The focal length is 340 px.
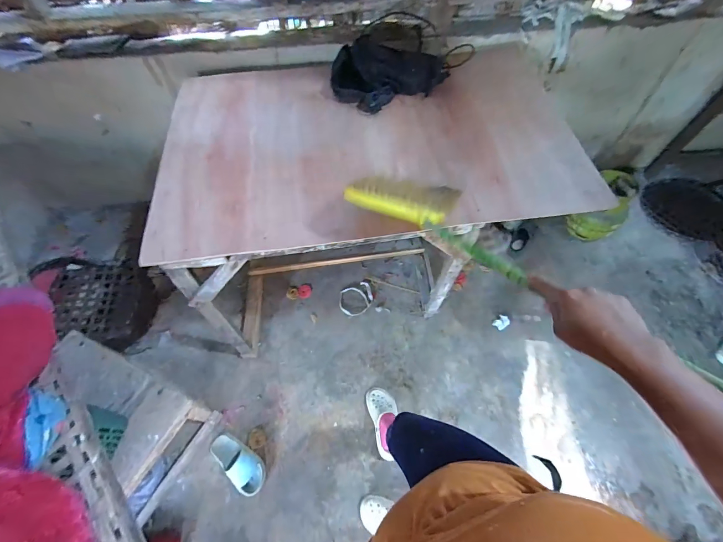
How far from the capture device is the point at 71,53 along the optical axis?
1361 mm

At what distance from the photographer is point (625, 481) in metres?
1.224

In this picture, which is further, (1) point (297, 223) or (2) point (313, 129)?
(2) point (313, 129)

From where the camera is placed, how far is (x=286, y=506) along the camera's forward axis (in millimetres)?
1232

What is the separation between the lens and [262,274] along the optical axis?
5.531 feet

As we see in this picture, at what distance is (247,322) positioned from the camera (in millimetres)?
1547

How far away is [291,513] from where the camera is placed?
121.5 cm

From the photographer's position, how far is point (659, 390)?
0.334m

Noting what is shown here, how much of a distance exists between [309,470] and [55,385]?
0.870 m

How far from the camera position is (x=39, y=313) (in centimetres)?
87.4

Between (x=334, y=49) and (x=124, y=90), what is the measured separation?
1.137 m

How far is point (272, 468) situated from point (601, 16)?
2247 mm

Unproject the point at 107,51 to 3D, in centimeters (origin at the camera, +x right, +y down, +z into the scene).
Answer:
(-99.3, -85.7, 131.6)

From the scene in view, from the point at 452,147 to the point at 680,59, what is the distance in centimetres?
139.9

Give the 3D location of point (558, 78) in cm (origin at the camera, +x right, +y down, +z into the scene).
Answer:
(84.3, -82.4, 144.4)

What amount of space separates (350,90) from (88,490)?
1.265 metres

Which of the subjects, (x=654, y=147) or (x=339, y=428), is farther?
(x=654, y=147)

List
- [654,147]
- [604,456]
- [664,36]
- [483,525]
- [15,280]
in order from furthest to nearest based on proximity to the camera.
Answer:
[654,147] > [664,36] > [604,456] > [15,280] > [483,525]

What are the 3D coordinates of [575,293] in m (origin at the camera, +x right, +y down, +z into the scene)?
(0.262, 0.027, 0.412)

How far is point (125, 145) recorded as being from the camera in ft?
6.038

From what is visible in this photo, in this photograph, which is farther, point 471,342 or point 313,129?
point 471,342

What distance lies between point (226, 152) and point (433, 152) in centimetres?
62.4

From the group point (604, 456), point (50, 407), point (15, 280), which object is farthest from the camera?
point (604, 456)
